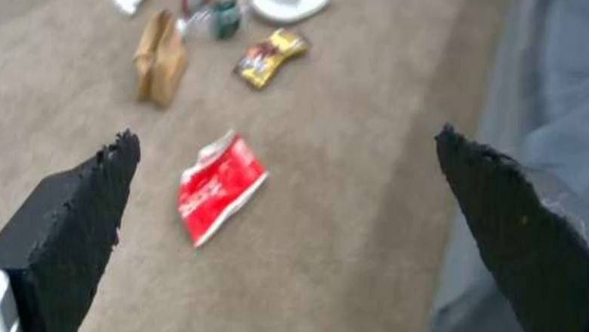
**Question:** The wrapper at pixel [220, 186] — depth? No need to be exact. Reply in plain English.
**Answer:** The camera is separated from the wrapper at pixel [220, 186] by 60 centimeters.

